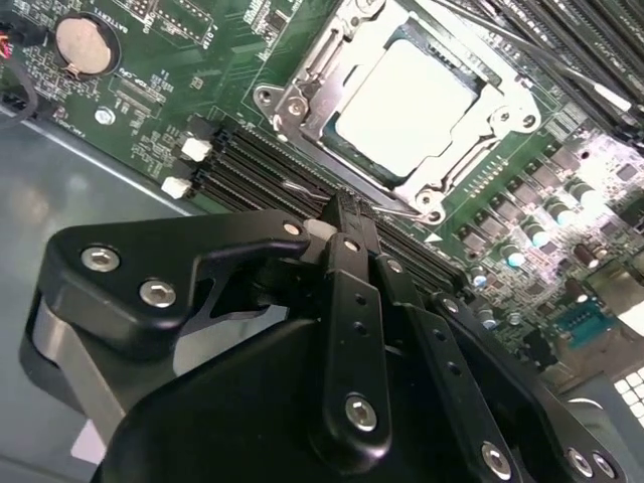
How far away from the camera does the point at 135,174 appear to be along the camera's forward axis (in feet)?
0.595

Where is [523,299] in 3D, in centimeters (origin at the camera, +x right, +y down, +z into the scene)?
(11.1, 3.2, 21.5)

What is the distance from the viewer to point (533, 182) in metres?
0.177

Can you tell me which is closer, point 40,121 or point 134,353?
point 134,353

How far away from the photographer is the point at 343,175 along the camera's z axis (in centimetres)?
17.9

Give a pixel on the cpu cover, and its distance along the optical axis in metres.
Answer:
(320, 62), 0.149 metres

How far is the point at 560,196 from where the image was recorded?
0.182 meters

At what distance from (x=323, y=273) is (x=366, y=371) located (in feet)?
0.128

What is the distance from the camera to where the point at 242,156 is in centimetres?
17.2

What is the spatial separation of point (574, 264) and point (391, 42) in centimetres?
14.5

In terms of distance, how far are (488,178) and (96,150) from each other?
0.575 feet

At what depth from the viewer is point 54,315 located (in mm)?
69

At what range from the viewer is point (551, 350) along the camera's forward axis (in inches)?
8.42

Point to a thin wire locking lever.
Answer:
(303, 189)

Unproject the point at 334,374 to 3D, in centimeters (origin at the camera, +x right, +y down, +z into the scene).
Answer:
(0.2, 2.3, 6.7)

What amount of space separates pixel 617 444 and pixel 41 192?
0.269 metres

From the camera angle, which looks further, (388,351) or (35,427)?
(35,427)

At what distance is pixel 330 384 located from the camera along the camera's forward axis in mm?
65

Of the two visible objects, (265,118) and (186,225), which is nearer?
(186,225)
